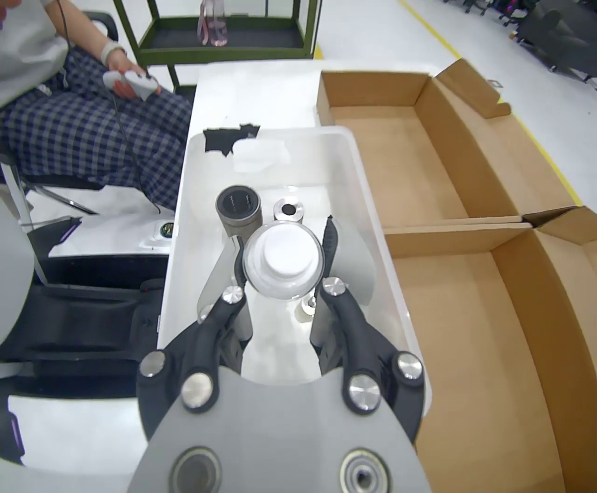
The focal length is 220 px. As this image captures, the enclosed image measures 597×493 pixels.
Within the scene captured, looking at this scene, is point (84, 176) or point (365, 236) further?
point (84, 176)

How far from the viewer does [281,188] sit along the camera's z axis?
34.5 cm

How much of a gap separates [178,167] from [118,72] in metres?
0.250

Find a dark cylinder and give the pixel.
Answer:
[238, 211]

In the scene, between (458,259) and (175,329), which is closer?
(175,329)

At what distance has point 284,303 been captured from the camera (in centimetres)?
27.4

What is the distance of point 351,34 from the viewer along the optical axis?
1957 millimetres

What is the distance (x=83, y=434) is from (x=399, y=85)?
2.932 ft

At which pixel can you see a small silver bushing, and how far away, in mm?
(288, 211), 279 mm

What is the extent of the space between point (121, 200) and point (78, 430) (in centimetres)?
94.0

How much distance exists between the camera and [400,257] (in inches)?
11.66

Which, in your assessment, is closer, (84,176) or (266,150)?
(266,150)

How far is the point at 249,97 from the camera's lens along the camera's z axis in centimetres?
45.5

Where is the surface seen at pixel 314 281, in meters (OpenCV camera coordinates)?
(0.012, 0.020, 0.105)

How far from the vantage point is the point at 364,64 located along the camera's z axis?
0.521 metres

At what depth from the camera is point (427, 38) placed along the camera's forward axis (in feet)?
6.667

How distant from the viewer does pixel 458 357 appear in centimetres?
24.6

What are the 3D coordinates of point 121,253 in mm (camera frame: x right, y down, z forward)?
(-409, 37, 545)

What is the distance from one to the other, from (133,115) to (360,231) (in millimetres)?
619
